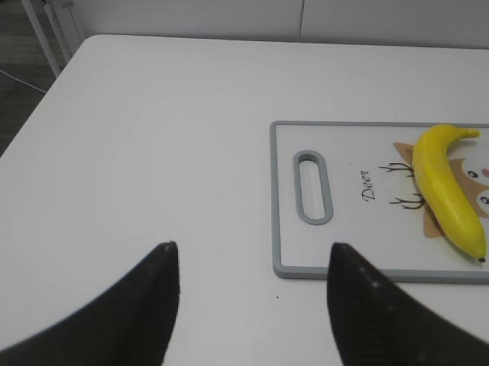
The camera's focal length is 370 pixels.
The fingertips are 9 inches off the table.
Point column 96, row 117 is 0 inches above the table.
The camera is 14 inches above the table.
